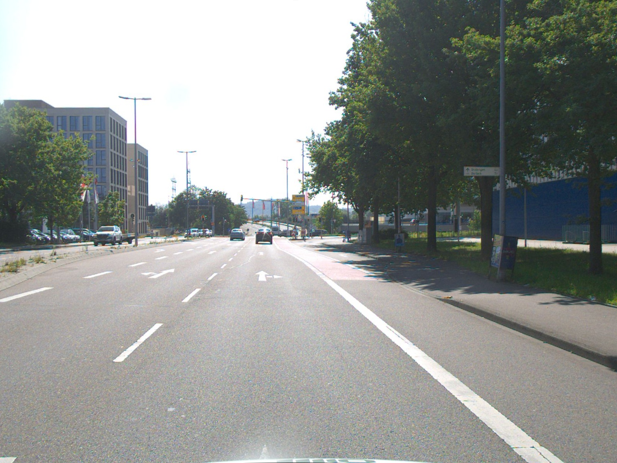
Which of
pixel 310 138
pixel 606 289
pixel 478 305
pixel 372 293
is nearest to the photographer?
pixel 478 305

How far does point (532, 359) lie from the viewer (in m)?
7.61

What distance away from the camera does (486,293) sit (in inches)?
576

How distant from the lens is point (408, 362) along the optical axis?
7.24 meters

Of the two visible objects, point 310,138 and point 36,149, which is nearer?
point 36,149

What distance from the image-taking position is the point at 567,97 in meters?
17.0

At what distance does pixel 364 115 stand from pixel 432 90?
6.73 m

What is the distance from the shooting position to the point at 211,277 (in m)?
19.8

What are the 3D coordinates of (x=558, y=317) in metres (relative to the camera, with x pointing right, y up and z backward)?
(4.05, -1.33, -10.21)

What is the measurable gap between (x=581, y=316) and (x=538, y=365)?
12.1ft

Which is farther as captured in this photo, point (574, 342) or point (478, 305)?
point (478, 305)

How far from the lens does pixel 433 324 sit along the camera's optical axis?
10.3m

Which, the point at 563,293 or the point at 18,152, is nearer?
the point at 563,293

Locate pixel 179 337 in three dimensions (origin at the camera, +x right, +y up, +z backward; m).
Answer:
(-1.84, -1.44, -8.85)

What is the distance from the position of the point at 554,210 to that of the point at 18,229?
4758 centimetres

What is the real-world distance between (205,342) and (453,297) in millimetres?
7214

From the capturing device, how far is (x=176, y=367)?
6873 mm

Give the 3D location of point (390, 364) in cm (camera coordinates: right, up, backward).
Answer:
(94, -146, -720)

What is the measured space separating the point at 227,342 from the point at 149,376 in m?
2.07

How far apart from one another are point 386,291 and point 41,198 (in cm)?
4652

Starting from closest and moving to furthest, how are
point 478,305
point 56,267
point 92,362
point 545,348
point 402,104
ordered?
point 92,362 < point 545,348 < point 478,305 < point 56,267 < point 402,104

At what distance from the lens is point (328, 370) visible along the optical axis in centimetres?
684

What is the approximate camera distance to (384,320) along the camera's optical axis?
1071 cm
